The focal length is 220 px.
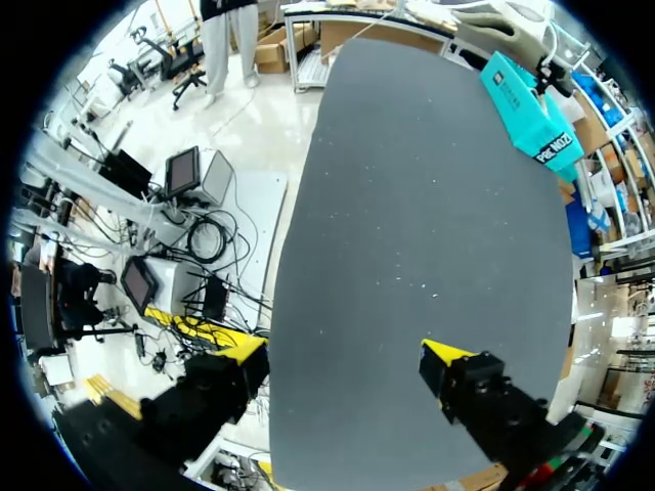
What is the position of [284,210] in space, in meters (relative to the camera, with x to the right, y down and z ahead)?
(-0.283, -0.253, 1.013)

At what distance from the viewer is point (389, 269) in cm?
29.0

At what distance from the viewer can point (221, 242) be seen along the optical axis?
0.91 m

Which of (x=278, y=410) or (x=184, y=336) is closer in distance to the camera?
(x=278, y=410)

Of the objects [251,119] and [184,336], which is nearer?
[184,336]

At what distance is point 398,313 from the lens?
28.1 cm

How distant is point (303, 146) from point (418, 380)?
4.033 feet

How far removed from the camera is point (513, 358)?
28.0cm

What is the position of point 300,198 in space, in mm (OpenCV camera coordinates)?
(-60, -91, 300)

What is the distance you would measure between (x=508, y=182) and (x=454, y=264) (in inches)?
9.99

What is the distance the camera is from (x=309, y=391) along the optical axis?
0.26m

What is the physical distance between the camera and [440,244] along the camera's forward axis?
30.0 cm

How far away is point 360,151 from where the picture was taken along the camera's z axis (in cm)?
31.8

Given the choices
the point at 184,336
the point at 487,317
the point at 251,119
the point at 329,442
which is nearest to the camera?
the point at 329,442

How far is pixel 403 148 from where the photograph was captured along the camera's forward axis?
1.062 feet

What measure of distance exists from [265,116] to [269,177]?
0.59 metres

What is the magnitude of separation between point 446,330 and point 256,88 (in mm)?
1961

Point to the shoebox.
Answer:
(527, 114)
